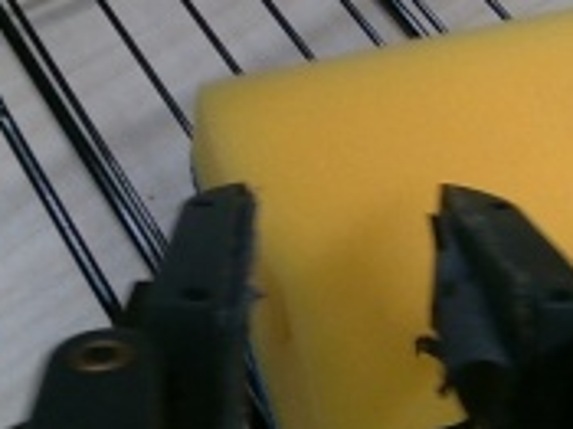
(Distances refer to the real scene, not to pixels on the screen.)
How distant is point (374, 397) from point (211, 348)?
4.8 cm

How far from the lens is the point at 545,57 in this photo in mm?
138

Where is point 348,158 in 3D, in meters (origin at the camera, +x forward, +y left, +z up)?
(0.123, -0.011, 0.010)

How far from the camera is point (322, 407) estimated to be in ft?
0.377

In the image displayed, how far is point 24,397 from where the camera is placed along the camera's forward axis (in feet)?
0.535

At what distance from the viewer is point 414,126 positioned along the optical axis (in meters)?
0.130

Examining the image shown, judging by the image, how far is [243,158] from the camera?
125 mm

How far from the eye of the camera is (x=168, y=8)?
0.211 metres

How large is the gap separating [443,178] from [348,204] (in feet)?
0.058

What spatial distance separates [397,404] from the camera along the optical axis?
11.1cm

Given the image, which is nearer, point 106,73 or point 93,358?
point 93,358

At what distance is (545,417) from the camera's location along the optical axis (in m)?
0.075

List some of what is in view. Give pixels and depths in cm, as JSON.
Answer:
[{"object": "rack", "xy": [80, 14], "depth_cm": 20.6}]

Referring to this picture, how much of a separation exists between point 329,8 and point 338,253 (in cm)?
13.1

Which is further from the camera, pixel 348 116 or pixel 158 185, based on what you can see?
pixel 158 185

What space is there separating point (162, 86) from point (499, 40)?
96 mm

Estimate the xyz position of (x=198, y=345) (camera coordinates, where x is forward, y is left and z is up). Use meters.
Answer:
(0.072, 0.009, -0.013)

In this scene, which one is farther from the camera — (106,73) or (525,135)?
(106,73)
